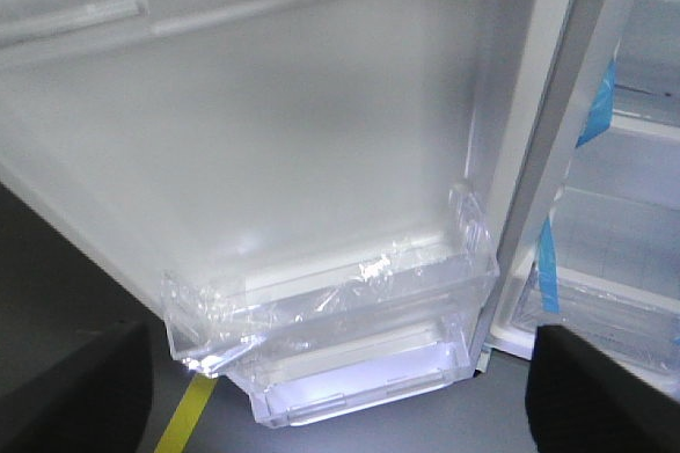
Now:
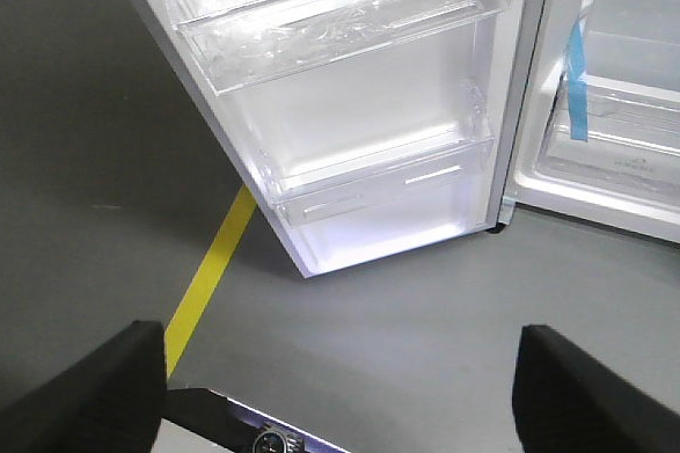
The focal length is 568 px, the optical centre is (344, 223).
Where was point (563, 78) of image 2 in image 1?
[535, 266]
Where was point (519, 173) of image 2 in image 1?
[495, 326]
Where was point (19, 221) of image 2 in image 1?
[0, 343]
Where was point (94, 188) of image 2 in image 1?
[78, 310]
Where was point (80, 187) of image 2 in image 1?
[64, 308]
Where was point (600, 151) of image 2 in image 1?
[571, 322]
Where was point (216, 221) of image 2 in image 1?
hidden
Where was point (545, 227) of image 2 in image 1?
[519, 376]
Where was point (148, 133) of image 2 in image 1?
hidden
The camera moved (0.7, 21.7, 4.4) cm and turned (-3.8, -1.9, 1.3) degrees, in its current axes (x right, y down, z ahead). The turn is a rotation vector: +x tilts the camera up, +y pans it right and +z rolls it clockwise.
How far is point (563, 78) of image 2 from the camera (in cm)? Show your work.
In image 1: (535, 266)
Lens distortion: small
Without the rotation = (535, 266) rotated by (3.8, 1.9, -1.3) degrees = (556, 224)
Disparity in y = 224 - 78 = 146 px
Pixels from centre = 224 - 223 = 1 px
Depth = (focal length * move down - pixels from centre * move ahead) / disparity = (568 * 21.7 - 1 * 4.4) / 146 = (12325.6 - 4.4) / 146 = 12321.2 / 146 = 84.4 cm
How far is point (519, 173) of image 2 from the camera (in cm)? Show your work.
In image 1: (495, 326)
Lens distortion: small
Without the rotation = (495, 326) rotated by (3.8, 1.9, -1.3) degrees = (516, 285)
Disparity in y = 285 - 173 = 112 px
Pixels from centre = 285 - 223 = 62 px
Depth = (focal length * move down - pixels from centre * move ahead) / disparity = (568 * 21.7 - 62 * 4.4) / 112 = (12325.6 - 272.8) / 112 = 12052.8 / 112 = 107.6 cm
